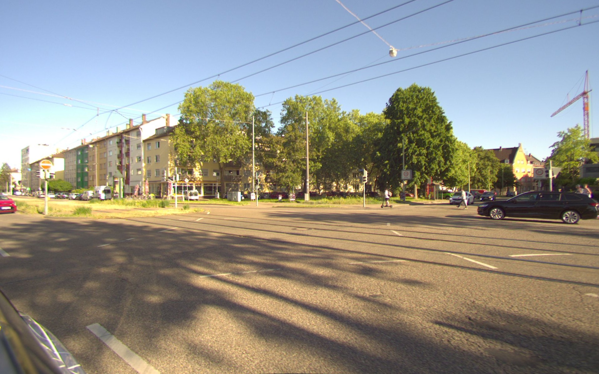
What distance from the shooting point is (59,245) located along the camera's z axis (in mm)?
8468

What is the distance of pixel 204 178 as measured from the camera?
6476 cm

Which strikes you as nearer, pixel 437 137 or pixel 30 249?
pixel 30 249

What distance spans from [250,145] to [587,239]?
158ft

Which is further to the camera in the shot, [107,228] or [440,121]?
[440,121]

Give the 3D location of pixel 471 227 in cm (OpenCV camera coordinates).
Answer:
(694, 158, 1226)

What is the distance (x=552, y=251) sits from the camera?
6905 millimetres

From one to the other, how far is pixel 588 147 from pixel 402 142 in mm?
62862

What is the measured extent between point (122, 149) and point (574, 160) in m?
106

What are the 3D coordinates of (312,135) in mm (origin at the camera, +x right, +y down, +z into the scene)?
(2979, -8370, 52920)

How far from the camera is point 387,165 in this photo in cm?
4348

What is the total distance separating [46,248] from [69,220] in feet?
32.7

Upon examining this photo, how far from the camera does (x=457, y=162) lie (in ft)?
148

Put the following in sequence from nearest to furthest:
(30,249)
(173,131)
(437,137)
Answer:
(30,249) → (437,137) → (173,131)

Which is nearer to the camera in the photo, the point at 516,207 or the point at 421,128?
the point at 516,207

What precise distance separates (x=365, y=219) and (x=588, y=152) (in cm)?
8202

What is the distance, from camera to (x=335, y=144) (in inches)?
2093

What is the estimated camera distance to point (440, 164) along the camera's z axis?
139 ft

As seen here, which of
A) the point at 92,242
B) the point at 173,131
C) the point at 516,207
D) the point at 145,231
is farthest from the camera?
the point at 173,131

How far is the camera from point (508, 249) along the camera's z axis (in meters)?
7.17

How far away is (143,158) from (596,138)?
344ft

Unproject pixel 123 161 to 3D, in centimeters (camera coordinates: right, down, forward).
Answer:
(-4164, -568, 7560)

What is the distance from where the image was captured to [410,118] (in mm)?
42746
